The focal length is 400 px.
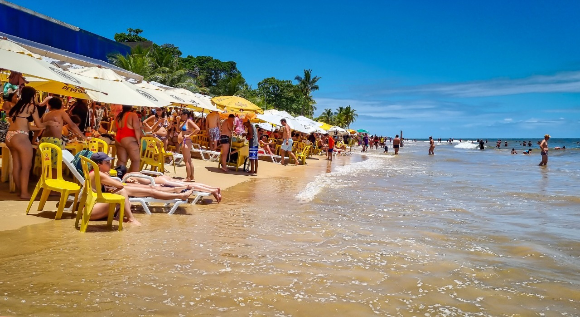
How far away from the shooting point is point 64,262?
3.44 metres

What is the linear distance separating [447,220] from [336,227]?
2.09 meters

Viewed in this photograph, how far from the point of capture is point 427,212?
22.9 ft

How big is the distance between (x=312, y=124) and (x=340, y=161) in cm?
287

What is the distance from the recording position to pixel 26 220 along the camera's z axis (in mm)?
4676

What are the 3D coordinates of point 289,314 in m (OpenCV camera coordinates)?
(0.00, 1.08, 2.75)

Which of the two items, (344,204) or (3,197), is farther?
(344,204)

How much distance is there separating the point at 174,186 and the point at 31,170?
105 inches

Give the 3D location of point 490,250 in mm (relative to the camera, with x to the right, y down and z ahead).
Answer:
(2345, 1068, 4641)

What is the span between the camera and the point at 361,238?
16.1 feet

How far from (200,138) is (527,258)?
12515mm

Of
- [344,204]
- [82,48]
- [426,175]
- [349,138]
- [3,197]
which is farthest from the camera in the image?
[349,138]

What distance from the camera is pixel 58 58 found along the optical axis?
39.5 ft

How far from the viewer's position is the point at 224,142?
35.3 feet

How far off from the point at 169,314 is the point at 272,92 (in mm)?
60207

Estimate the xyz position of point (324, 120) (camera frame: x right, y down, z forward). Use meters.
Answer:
(6.14, -6.87, 71.19)

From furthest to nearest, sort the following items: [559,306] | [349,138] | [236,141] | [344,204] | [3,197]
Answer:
1. [349,138]
2. [236,141]
3. [344,204]
4. [3,197]
5. [559,306]

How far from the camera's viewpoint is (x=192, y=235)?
4.65 metres

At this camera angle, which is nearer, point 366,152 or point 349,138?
point 366,152

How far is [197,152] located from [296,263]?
412 inches

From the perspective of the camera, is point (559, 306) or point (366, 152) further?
point (366, 152)

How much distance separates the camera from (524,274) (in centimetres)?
384

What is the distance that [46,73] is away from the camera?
16.9 ft
